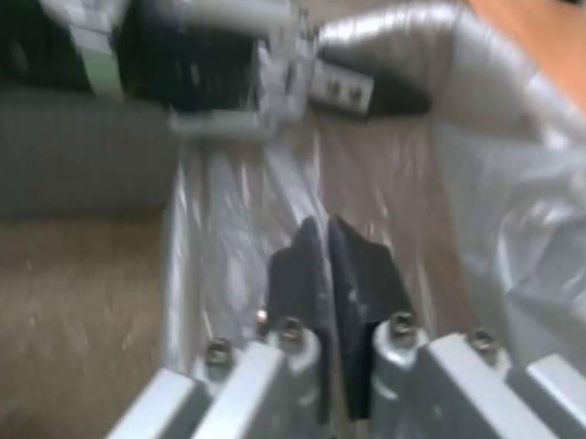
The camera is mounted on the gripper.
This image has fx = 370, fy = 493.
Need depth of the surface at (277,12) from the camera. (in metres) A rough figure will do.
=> about 0.17 metres
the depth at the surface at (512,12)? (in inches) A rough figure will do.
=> about 14 inches
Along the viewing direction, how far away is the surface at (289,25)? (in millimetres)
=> about 169 millimetres
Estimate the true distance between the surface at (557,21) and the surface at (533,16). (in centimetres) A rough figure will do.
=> about 4 centimetres
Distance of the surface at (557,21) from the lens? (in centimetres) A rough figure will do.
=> about 40 centimetres
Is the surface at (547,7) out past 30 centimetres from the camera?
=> yes
